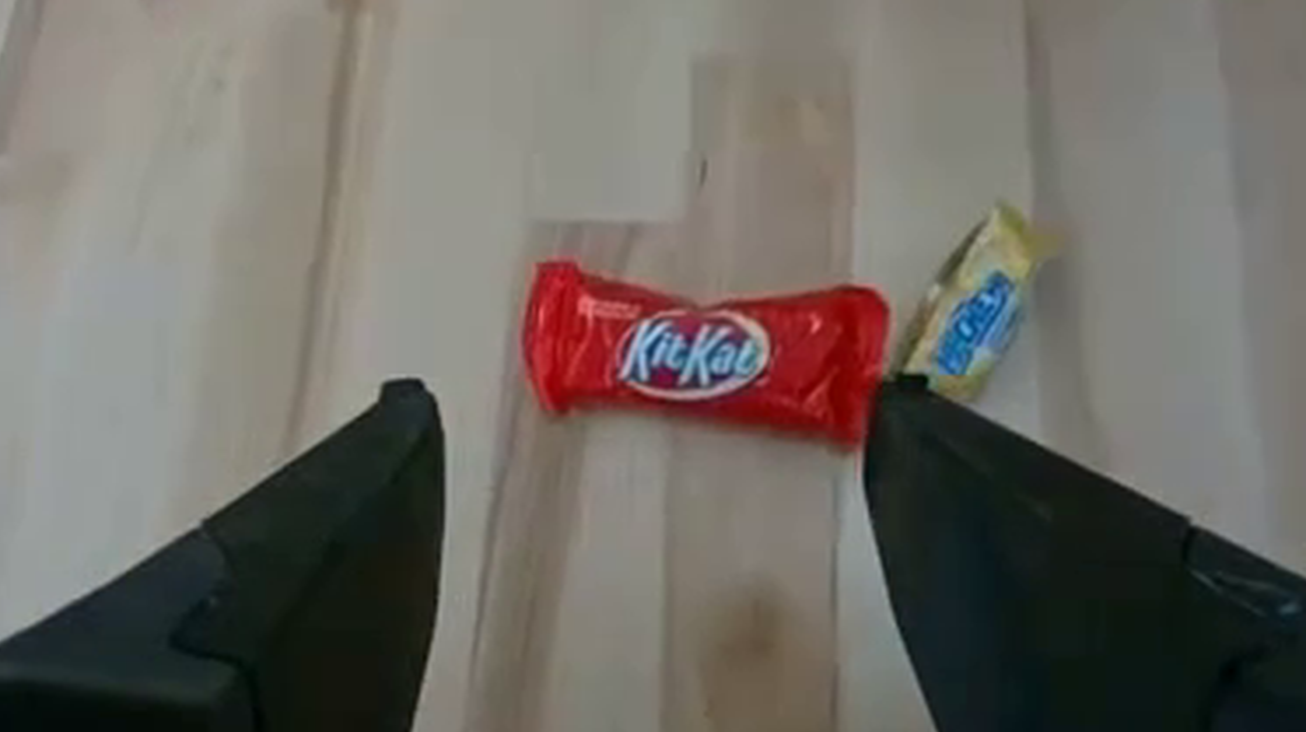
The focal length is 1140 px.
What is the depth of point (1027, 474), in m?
0.085
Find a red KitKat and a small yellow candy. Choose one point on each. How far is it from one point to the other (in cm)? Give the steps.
Red KitKat: pixel (705, 351), depth ≈ 26.7 cm
Small yellow candy: pixel (978, 302), depth ≈ 26.5 cm
Gap across the image ≈ 6.5 cm
Depth gap = 26.7 - 26.5 = 0.2 cm
Straight-line distance = sqrt(gap across the image^2 + depth gap^2) = sqrt(6.5^2 + 0.2^2) = 6.5 cm
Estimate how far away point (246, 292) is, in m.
0.314
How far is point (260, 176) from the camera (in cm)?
32.4
